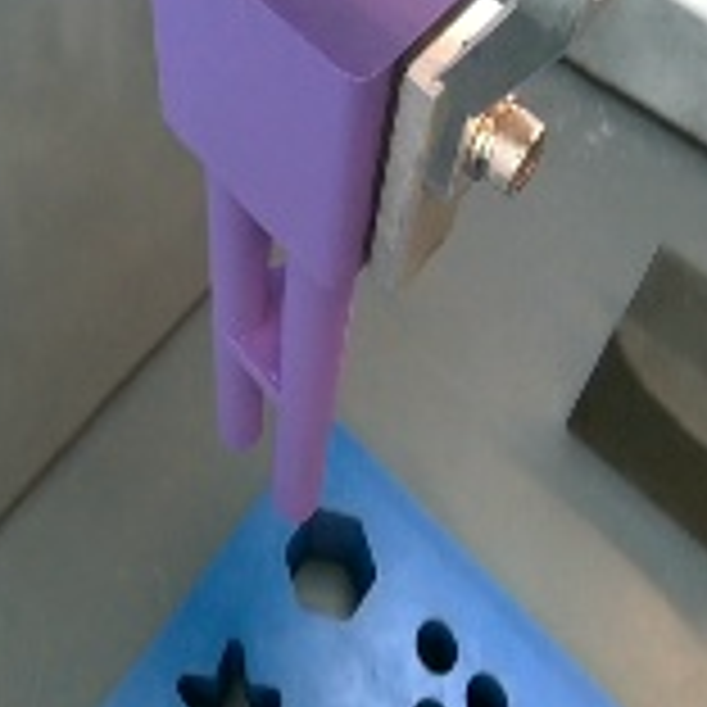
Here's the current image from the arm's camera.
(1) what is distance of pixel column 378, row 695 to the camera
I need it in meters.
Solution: 0.323 meters
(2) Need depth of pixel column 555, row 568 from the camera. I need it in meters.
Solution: 0.413 meters
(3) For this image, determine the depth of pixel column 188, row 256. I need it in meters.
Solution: 0.445 meters
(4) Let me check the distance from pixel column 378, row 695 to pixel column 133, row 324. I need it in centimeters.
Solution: 21.6 centimeters
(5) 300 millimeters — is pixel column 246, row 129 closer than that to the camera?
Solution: yes
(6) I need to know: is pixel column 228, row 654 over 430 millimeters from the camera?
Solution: no
